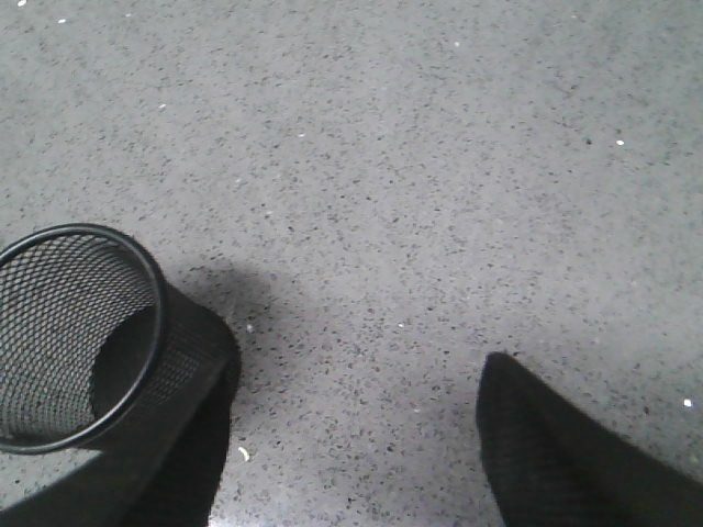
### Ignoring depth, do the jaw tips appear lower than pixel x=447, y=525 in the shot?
No

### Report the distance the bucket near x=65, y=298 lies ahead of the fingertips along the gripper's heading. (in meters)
0.14 m

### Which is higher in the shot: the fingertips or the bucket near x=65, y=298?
The bucket near x=65, y=298

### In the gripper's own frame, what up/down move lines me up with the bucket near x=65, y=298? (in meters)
0.04 m down

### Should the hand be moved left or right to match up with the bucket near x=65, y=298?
Left

